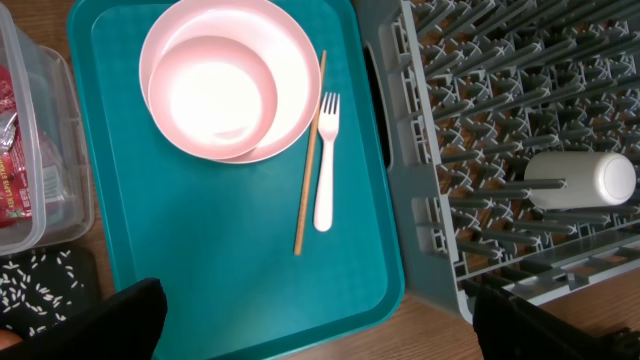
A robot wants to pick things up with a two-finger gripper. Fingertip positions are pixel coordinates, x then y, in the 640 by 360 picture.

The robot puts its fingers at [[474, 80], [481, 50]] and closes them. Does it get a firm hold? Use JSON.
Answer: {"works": true}

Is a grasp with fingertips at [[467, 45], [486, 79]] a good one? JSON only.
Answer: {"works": true}

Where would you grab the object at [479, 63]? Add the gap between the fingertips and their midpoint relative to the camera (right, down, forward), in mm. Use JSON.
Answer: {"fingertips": [[466, 52], [478, 77]], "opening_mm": 35, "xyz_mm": [196, -150, 417]}

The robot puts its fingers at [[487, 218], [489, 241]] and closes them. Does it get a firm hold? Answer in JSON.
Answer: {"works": false, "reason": "misses"}

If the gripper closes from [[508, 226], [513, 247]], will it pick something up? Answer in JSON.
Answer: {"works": true}

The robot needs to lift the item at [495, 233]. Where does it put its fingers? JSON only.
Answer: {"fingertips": [[507, 224], [514, 250]]}

